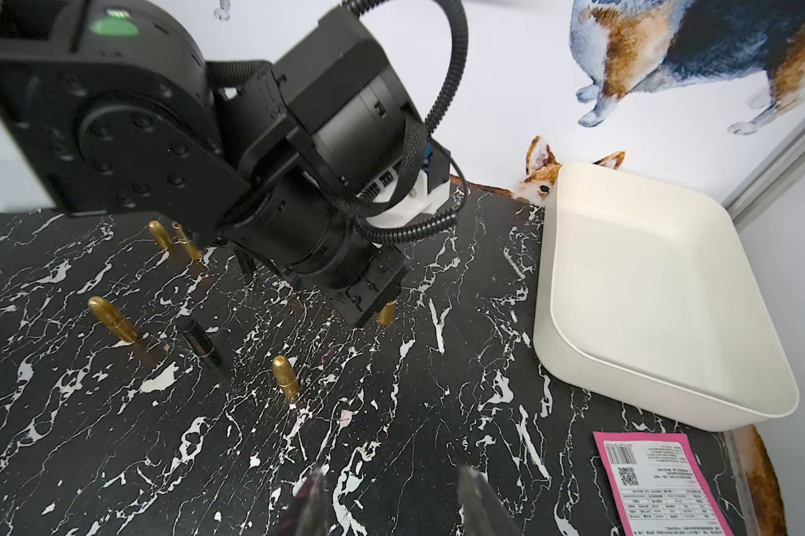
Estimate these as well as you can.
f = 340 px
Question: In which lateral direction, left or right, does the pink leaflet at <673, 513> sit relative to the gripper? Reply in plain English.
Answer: With the gripper as reference, the pink leaflet at <673, 513> sits to the right.

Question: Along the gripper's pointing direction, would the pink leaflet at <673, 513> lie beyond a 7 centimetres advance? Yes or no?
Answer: yes

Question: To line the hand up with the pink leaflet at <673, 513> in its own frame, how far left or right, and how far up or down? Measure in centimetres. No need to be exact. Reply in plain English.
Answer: Aligning the claw with the pink leaflet at <673, 513> in the gripper's frame takes 28 centimetres right and 25 centimetres down.

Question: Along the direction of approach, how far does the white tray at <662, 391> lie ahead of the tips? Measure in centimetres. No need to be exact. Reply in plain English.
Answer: The along-axis distance from the fingertips to the white tray at <662, 391> works out to 22 centimetres.

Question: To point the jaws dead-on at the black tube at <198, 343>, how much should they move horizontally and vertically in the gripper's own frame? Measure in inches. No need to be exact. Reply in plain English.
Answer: To line the gripper up with the black tube at <198, 343> in its own frame, it should move 8 inches left and 5 inches down.

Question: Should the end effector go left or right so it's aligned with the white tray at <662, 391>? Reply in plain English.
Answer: From the hand's current position, the white tray at <662, 391> is to the right.

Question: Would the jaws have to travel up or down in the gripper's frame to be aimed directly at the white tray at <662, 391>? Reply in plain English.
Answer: To aim directly at the white tray at <662, 391>, the end effector must shift, in its own frame, down.

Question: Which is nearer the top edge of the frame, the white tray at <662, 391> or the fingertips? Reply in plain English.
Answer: The white tray at <662, 391> is closer to the top edge than the fingertips.

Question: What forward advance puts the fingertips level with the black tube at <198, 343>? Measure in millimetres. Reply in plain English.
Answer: The fingertips would draw level with the black tube at <198, 343> after a forward move of 238 millimetres.

